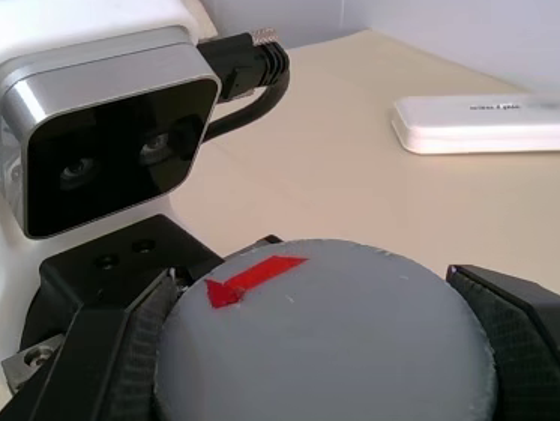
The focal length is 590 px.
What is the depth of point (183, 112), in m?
0.117
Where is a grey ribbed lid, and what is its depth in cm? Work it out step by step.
Position in the image: (322, 369)
Endpoints: (156, 388), (494, 388)
Size in pixels = 494 - 156 = 338 px
Actual size: about 4.5 cm
Distance from the camera = focal length * actual size / size in pixels = 590 * 4.5 / 338 = 7.9 cm
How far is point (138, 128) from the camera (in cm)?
11.3
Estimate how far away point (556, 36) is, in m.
0.638
